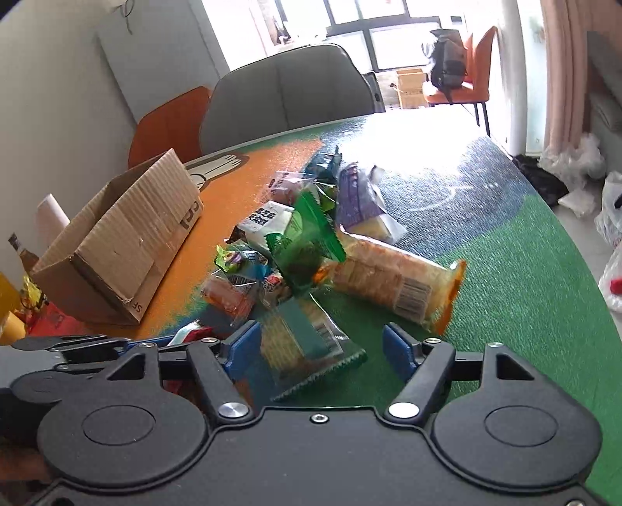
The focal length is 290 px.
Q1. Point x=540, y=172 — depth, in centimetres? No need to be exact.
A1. From the lens, point x=540, y=172 is about 127 cm away.

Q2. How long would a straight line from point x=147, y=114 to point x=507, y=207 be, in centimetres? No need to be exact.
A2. A straight line from point x=147, y=114 to point x=507, y=207 would be 122 cm long.

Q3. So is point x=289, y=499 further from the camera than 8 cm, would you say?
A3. No

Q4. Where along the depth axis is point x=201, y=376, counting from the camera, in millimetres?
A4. Point x=201, y=376 appears at a camera distance of 69 mm.

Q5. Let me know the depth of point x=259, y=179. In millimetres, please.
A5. Seen from the camera, point x=259, y=179 lies at a depth of 403 mm.

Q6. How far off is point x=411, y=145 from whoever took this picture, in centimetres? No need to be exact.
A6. Measured from the camera, point x=411, y=145 is 36 cm away.

